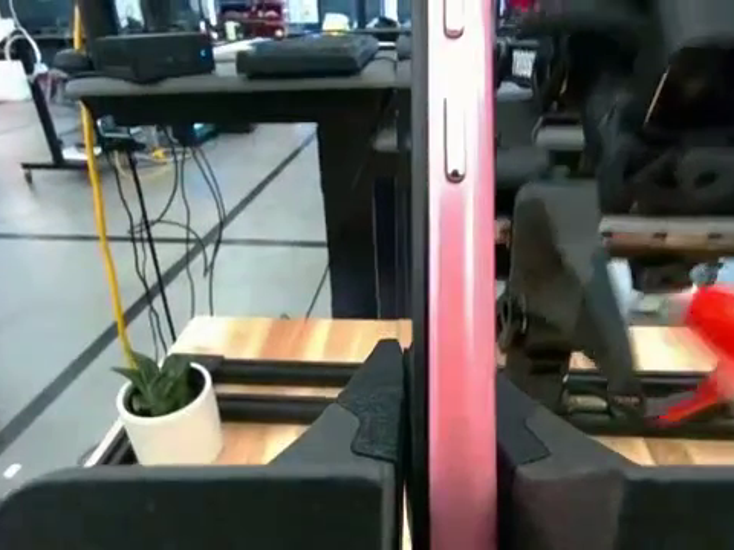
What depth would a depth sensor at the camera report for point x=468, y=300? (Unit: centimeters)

Looking through the camera, point x=468, y=300 is about 6 cm away.

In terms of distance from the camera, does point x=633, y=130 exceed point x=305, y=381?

No.

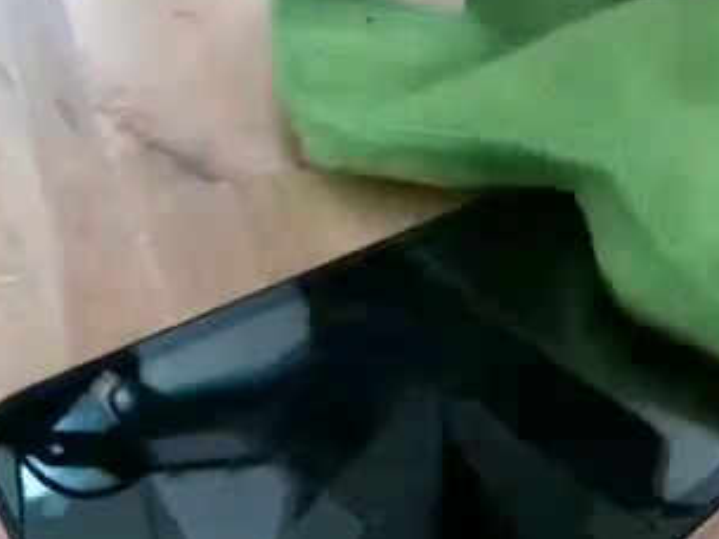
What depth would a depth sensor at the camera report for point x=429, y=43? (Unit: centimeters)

Looking through the camera, point x=429, y=43 is about 19 cm away.

